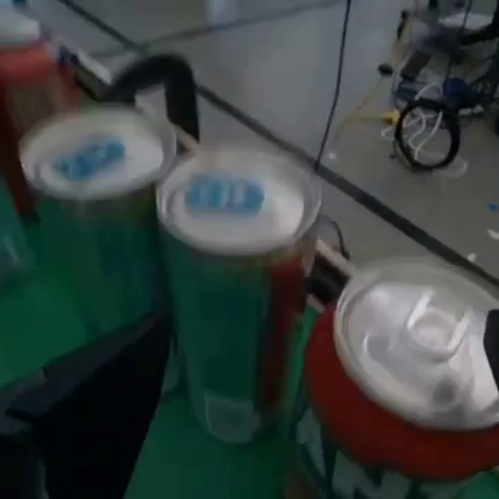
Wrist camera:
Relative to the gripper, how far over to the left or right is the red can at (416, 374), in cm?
2.5 centimetres to the right.
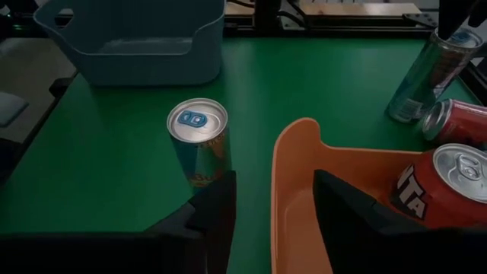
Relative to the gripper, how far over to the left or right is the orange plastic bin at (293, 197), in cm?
4.7 centimetres to the right.
